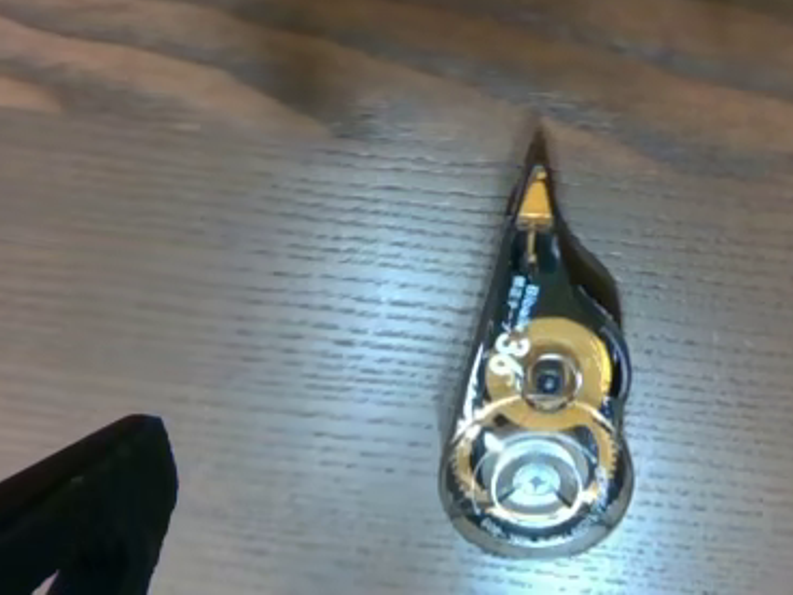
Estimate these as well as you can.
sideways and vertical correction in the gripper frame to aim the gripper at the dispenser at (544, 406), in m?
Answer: The alignment correction needed for the dispenser at (544, 406) in the tool frame is 0.013 meters right and 0.039 meters down.
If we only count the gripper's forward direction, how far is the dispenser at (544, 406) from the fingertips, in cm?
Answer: About 5.3 centimeters.
